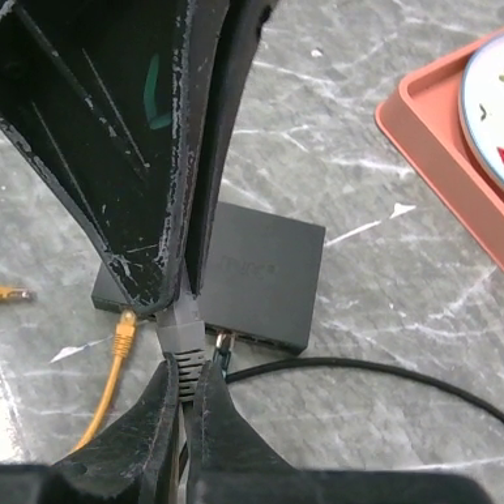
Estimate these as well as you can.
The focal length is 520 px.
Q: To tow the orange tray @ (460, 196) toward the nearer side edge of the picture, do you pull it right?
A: yes
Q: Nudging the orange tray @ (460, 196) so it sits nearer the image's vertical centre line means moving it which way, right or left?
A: left
